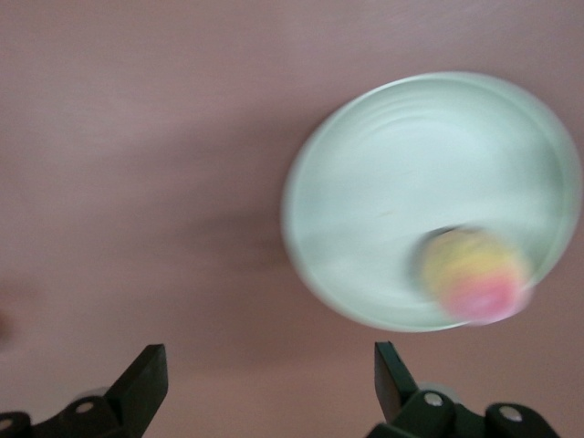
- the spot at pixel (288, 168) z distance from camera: 31.1 cm
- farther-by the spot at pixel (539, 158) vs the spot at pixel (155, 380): 13.4 cm
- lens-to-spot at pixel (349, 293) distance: 33.6 cm
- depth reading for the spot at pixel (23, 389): 47.7 cm
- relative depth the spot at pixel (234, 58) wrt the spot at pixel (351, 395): -11.9 cm
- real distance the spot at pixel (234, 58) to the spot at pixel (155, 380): 24.2 cm
